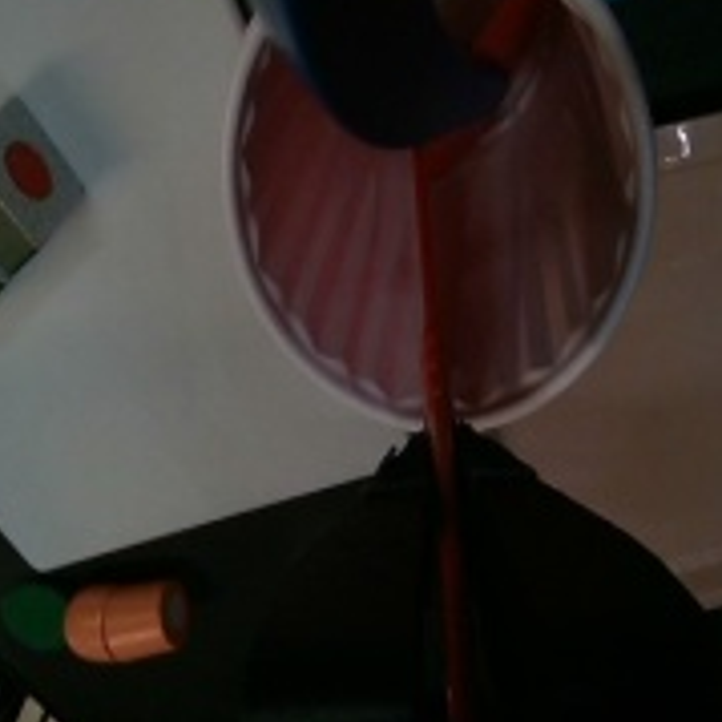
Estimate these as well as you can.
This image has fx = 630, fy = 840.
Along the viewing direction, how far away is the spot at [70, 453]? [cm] 38.5 cm
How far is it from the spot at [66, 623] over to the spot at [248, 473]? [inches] 6.3 in
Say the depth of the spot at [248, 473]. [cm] 37.1 cm
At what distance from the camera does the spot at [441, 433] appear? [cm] 12.4 cm
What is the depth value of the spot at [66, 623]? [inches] 16.8 in
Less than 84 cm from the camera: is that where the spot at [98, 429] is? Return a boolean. True
